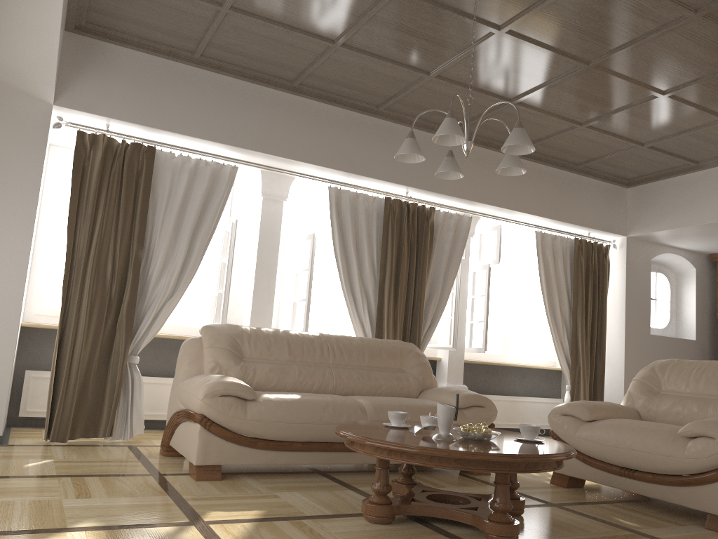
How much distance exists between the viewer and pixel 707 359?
7406 mm

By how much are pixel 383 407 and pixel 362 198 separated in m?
2.22

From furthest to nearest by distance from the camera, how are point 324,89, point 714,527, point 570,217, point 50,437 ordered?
point 570,217 > point 324,89 > point 50,437 > point 714,527

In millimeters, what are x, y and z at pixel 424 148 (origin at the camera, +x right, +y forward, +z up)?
(607, 5759, 1120)

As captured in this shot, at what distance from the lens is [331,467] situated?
412cm

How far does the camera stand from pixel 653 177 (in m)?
6.64

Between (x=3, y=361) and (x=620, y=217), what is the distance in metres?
6.09

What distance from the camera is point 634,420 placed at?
3862 mm

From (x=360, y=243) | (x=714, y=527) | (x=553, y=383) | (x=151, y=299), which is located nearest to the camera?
(x=714, y=527)

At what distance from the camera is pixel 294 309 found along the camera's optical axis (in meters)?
5.73

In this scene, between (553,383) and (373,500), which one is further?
(553,383)

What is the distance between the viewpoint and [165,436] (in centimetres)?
406

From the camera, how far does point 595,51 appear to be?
421 centimetres

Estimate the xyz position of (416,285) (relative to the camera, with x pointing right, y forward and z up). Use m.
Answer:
(0.53, 5.72, -0.15)

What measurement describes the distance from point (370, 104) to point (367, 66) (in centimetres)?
71

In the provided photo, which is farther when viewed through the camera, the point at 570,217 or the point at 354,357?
the point at 570,217

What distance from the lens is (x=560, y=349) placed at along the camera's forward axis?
6569 millimetres

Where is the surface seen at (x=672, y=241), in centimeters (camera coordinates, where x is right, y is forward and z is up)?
(353, 699, 32)

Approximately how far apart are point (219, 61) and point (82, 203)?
148cm

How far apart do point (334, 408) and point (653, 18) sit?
306 centimetres

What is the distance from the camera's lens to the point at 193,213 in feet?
16.0

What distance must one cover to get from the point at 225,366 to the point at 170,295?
102 centimetres

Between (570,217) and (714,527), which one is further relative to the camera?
(570,217)
